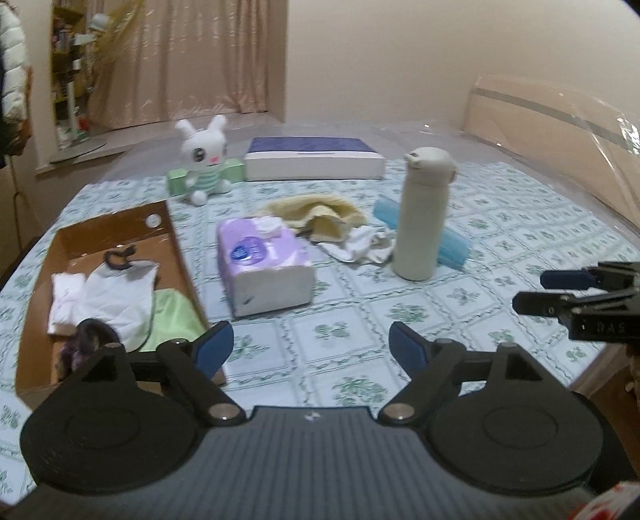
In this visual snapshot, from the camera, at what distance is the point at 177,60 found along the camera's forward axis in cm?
162.6

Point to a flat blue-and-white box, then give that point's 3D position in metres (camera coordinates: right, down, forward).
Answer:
[316, 160], at (0.012, -0.227, 0.706)

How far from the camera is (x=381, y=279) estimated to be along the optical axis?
412 mm

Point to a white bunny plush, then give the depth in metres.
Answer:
(202,156), 0.551 metres

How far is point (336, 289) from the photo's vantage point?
1.273 ft

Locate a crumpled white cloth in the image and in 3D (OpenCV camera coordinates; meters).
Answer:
(360, 244), at (0.076, -0.014, 0.460)

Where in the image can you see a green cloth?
[172,312]

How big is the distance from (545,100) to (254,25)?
1884mm

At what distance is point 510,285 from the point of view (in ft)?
1.289

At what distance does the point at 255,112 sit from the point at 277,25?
2.305 ft

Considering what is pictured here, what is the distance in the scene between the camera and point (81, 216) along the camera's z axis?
1.727 feet

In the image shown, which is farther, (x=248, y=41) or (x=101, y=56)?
(x=248, y=41)

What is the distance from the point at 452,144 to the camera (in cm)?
122.8

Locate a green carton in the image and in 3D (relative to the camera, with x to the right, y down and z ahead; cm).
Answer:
(178, 180), at (-30.7, -16.8, 62.8)

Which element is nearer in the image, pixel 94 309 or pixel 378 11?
pixel 94 309

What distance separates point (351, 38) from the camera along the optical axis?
1.254m

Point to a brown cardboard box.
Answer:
(174, 249)

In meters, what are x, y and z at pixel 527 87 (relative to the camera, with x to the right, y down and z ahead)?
(1.218, -0.936, 1.159)

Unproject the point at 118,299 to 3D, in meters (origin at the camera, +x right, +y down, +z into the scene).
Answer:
(-0.218, 0.052, 0.284)

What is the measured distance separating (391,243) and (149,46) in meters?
2.211

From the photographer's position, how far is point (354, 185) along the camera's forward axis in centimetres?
69.8

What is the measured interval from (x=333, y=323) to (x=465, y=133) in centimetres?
182.6
